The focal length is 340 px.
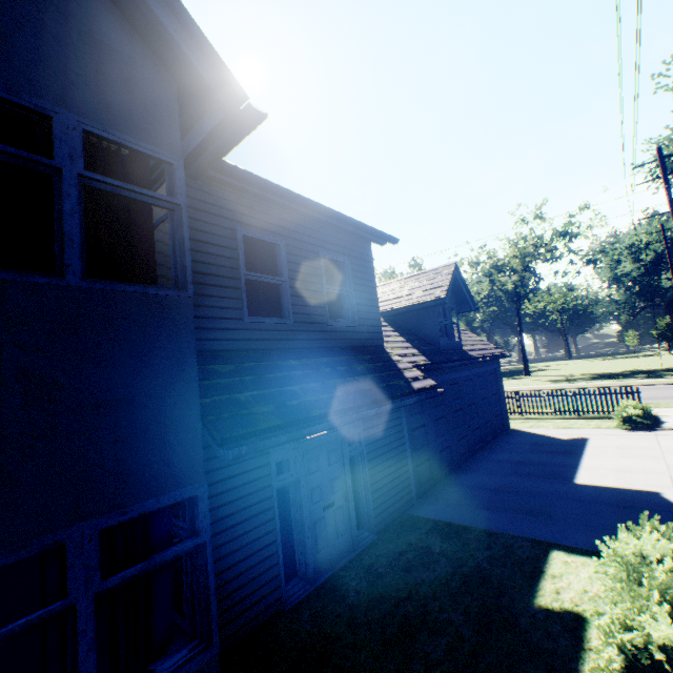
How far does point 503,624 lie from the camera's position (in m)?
4.40

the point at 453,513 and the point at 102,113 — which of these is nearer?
the point at 102,113

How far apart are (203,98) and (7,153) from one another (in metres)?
2.11

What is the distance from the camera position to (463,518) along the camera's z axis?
7.38m

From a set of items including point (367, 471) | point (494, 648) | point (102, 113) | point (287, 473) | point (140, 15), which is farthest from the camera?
point (367, 471)

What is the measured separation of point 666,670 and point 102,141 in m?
7.70

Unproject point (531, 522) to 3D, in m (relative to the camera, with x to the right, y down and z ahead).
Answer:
(4.00, 3.81, 6.90)

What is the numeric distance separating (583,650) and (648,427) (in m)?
12.7

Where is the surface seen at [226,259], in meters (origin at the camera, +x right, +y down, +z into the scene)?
(-1.76, -1.24, 5.38)

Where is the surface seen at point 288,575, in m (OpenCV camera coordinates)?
(-0.80, 4.01, 5.64)

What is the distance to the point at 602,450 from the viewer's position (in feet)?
35.7

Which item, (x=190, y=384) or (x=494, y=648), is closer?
(x=190, y=384)

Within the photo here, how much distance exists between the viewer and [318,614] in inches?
196

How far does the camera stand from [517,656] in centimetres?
391

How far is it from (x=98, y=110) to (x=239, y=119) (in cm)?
138

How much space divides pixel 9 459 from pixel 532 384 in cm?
3865

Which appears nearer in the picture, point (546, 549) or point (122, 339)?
point (122, 339)

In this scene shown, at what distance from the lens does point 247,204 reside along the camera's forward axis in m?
5.88

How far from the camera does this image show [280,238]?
6.35 metres

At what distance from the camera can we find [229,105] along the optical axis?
3.76 meters

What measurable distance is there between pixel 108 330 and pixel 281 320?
3.19m

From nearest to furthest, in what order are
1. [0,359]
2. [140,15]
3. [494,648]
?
[0,359], [140,15], [494,648]

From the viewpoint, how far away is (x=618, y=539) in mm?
5027
